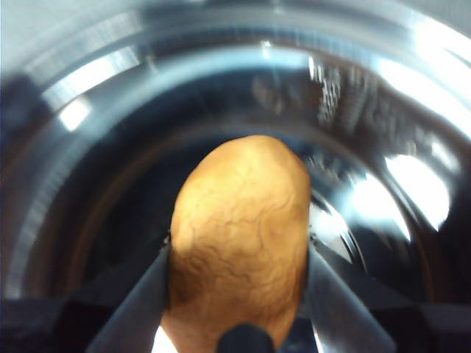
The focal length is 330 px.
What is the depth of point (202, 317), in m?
0.099
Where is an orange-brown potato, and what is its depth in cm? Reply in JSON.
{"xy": [239, 235], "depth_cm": 9.6}
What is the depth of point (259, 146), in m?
0.111
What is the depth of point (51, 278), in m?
0.172
